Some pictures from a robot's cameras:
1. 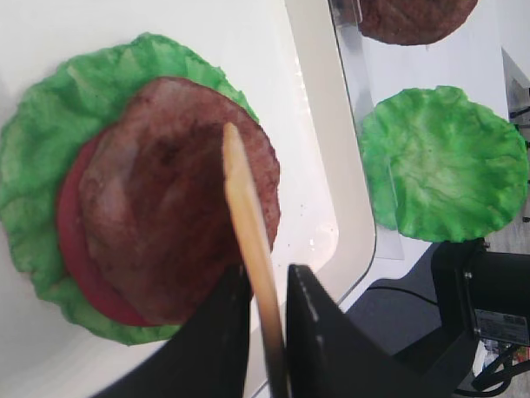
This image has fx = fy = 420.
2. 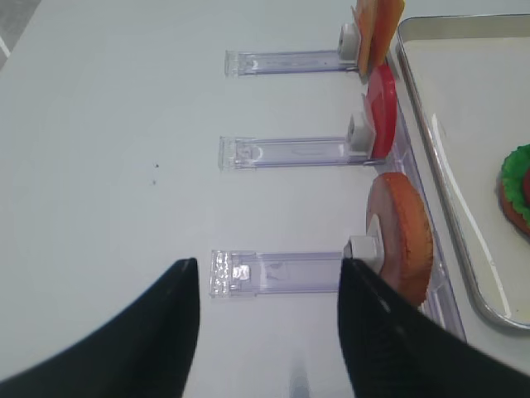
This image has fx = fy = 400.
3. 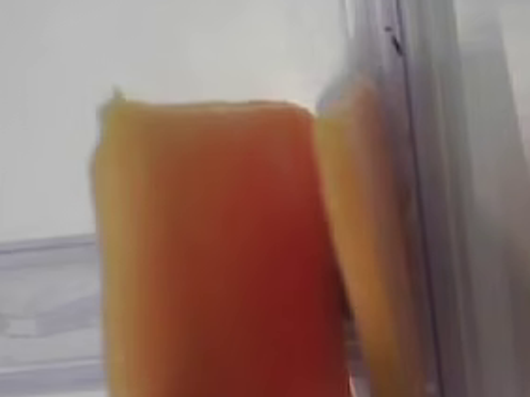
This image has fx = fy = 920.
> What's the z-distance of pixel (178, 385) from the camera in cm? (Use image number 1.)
6.5cm or so.
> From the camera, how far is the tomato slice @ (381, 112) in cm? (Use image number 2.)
Its depth is about 34.2cm.
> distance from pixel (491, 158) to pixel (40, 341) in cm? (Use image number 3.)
About 11.1cm, straight-line.
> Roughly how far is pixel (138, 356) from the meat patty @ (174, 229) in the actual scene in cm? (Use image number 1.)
My estimate is 7.6cm.
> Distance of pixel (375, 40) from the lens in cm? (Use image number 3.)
19.0cm or so.
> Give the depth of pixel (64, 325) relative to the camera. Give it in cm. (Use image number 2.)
Depth: 30.8cm.
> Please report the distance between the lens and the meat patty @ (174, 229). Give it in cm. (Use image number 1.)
Looks like 14.6cm.
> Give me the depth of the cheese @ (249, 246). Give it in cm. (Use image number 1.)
The camera is 10.7cm from the cheese @ (249, 246).
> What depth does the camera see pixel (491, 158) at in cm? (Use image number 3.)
Estimated at 18.9cm.
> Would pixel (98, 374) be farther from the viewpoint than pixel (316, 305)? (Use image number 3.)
yes
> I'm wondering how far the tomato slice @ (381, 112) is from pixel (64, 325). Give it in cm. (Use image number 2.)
Approximately 30.1cm.
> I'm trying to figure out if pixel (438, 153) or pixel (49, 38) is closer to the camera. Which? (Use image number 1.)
Pixel (49, 38) is in front.
